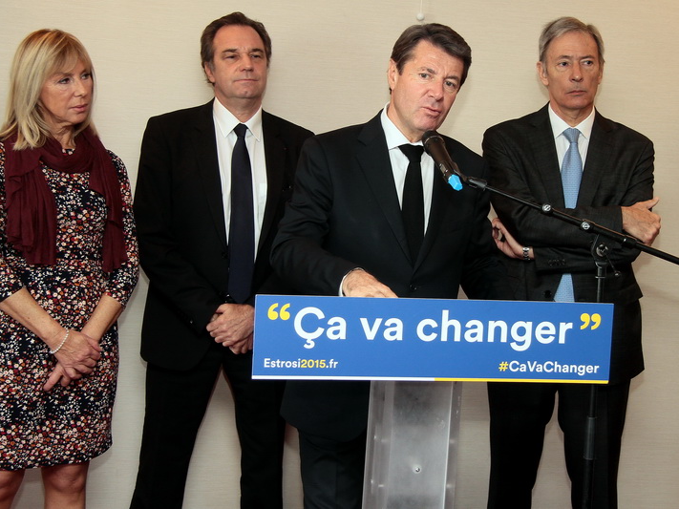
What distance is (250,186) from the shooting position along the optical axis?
300 cm

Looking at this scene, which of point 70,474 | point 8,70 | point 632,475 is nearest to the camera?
point 70,474

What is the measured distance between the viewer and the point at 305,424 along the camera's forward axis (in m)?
2.12

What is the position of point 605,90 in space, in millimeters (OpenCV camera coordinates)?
(1300, -801, 3759)

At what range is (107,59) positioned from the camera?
134 inches

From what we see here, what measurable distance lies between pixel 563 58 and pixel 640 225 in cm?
72

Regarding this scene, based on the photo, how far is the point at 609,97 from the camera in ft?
12.3

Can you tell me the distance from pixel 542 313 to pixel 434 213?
1.96ft

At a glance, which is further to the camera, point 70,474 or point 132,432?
point 132,432

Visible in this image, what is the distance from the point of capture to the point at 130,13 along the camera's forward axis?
341cm

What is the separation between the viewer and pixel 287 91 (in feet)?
11.7

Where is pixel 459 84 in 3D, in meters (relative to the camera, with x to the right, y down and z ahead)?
(0.36, -0.51, 2.30)

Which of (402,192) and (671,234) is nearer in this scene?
(402,192)

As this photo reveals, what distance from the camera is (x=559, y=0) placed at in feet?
12.2

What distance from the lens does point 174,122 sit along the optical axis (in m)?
3.03

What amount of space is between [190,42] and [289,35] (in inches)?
17.6

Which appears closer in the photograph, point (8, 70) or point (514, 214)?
point (514, 214)

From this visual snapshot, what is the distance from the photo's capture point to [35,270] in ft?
8.39

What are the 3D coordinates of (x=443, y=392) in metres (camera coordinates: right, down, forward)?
(0.24, 0.32, 1.78)

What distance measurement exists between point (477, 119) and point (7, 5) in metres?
2.16

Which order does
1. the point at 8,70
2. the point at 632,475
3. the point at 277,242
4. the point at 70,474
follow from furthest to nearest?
the point at 632,475 > the point at 8,70 > the point at 70,474 > the point at 277,242

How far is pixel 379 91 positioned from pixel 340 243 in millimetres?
1607

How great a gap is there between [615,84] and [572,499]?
2015mm
